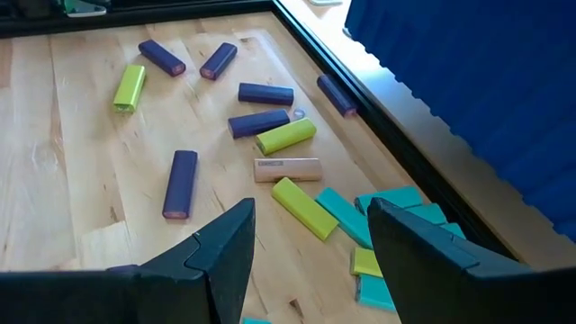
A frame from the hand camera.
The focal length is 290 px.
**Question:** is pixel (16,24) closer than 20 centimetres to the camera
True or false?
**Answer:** false

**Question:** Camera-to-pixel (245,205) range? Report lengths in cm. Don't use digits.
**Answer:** ten centimetres

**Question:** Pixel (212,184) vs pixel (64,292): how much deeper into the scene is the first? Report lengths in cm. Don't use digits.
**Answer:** twenty-eight centimetres

